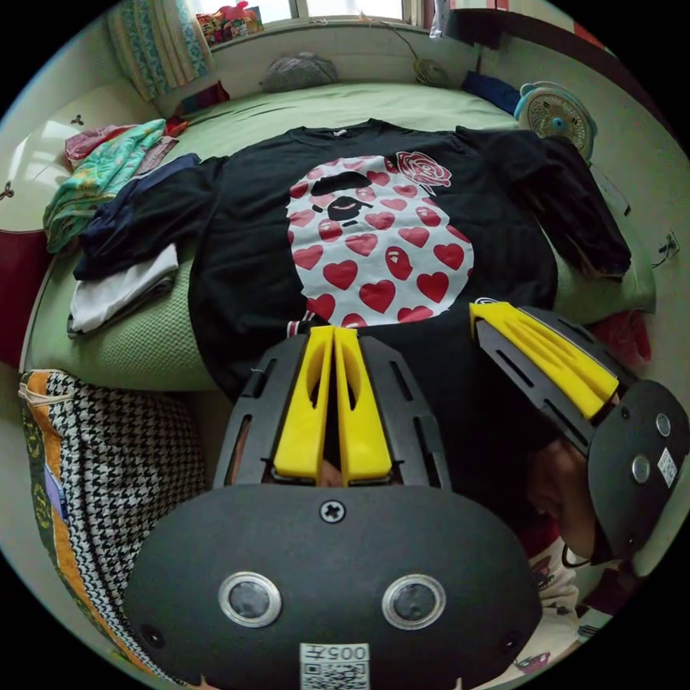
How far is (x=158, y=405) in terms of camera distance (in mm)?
424

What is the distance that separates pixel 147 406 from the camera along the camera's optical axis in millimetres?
382

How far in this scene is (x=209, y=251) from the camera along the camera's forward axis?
0.252 meters

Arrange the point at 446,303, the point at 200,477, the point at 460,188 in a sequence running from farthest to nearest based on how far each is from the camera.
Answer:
the point at 200,477
the point at 460,188
the point at 446,303

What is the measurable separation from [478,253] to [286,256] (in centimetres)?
23.7

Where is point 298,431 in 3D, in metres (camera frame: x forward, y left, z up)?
(0.072, 0.016, -0.029)

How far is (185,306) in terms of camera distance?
9.42 inches

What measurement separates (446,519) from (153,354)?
34.7 centimetres

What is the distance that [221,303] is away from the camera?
238mm

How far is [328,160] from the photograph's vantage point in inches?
11.96

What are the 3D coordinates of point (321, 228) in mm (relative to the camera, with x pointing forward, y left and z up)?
(255, 29, 145)

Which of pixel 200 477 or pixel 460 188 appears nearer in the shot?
pixel 460 188

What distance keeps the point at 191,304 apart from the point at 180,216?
0.157 metres

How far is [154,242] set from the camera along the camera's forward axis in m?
0.240

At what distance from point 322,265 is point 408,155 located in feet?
0.912

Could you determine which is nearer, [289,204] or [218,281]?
[218,281]

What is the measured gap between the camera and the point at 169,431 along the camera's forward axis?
43.5 centimetres

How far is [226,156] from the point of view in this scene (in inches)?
12.32

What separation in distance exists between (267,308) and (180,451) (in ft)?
1.734

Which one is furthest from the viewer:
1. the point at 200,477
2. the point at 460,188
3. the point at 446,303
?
the point at 200,477

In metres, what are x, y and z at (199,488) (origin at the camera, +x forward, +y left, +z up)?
(0.501, 0.438, -0.438)

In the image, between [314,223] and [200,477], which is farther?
[200,477]

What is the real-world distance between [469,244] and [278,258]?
238mm
